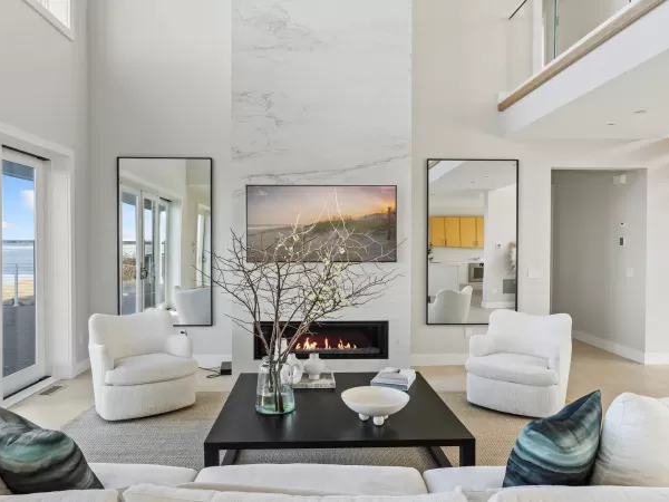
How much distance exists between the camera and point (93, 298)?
18.3 ft

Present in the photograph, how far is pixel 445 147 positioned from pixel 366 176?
110 cm

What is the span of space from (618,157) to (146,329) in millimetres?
5112

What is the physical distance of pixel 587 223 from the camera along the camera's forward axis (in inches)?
269

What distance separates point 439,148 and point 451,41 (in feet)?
3.82

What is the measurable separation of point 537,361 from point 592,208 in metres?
3.44

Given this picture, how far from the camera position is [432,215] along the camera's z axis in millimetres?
5676

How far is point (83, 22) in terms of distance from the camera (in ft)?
17.9

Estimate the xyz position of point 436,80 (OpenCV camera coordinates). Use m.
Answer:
(1.10, -1.83, 5.74)

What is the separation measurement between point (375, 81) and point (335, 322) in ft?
7.83

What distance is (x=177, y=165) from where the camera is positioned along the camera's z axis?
18.6 ft

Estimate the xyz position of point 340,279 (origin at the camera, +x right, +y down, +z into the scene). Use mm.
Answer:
(59, 280, 5236)

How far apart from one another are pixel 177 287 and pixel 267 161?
172 centimetres

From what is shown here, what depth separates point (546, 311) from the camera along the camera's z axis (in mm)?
5812

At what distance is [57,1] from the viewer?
17.0ft

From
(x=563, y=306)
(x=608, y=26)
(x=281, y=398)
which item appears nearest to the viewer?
(x=281, y=398)

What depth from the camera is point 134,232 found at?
18.6 feet

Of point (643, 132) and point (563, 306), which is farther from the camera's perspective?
point (563, 306)

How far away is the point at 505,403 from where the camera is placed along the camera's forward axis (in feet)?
13.0

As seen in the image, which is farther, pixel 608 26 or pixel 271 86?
pixel 271 86

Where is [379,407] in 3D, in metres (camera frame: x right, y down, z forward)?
(0.22, 0.77, 2.60)

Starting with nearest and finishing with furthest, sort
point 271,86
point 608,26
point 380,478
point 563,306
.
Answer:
point 380,478 → point 608,26 → point 271,86 → point 563,306
